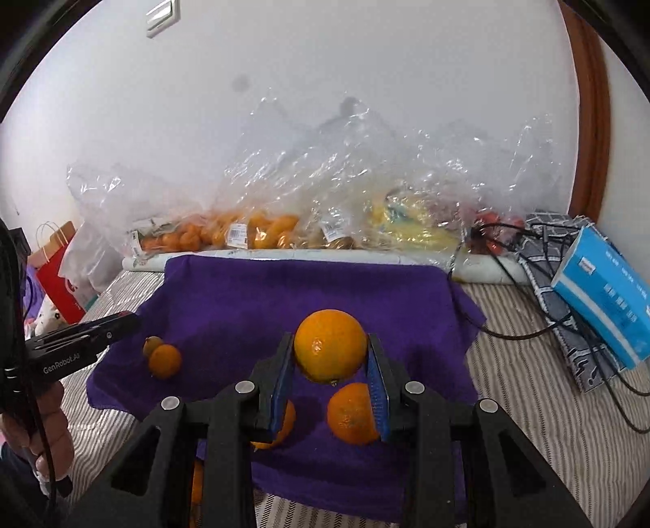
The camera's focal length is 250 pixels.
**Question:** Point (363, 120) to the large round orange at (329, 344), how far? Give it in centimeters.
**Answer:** 34.2 cm.

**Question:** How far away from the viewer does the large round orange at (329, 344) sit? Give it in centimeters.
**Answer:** 9.7 cm.

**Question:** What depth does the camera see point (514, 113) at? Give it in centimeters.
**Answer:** 25.8 cm.

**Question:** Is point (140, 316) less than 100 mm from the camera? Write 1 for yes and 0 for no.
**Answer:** 0

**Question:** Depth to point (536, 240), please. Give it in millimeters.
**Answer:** 238 mm.

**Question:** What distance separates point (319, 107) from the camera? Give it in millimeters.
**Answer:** 319 mm.

